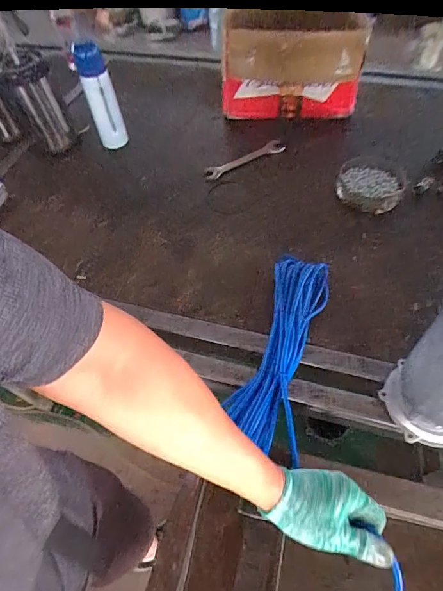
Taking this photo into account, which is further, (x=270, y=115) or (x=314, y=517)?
(x=270, y=115)

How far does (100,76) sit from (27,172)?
1.402 ft

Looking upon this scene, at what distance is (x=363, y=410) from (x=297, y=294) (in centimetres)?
21.3

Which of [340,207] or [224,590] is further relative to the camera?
[340,207]

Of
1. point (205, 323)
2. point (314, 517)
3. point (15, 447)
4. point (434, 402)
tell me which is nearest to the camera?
point (15, 447)

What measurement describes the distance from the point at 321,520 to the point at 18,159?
3.955 ft

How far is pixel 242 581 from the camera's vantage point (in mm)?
465

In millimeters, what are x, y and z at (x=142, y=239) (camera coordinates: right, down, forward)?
(-183, -130, 862)

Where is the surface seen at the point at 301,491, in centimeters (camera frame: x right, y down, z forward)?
(8.8, 21.5, 40.8)

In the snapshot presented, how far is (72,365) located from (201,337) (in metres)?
0.370

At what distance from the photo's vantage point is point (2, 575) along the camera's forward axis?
0.872 ft

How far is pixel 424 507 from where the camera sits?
0.497 meters

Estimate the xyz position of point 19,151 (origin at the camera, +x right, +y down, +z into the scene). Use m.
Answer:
(-0.592, -0.421, 1.091)

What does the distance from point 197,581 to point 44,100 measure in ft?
3.506

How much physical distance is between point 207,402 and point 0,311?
0.203m

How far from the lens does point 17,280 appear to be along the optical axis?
0.255 metres

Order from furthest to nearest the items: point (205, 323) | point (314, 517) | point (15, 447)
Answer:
point (205, 323)
point (314, 517)
point (15, 447)

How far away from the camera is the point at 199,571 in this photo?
0.524 metres

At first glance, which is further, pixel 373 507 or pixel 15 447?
pixel 373 507

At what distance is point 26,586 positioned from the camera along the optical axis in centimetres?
29.3

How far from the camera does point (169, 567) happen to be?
1.573 feet

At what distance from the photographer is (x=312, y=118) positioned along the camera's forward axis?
110.8 cm

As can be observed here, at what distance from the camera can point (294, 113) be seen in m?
1.062
